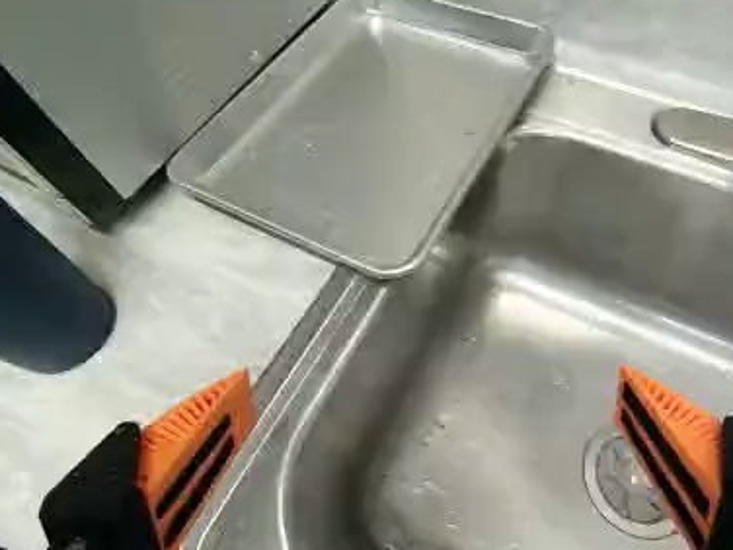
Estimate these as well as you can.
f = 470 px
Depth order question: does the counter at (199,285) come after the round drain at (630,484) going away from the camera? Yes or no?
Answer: No
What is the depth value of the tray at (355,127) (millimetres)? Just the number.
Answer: 442
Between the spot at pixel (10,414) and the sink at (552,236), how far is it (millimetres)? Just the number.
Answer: 497
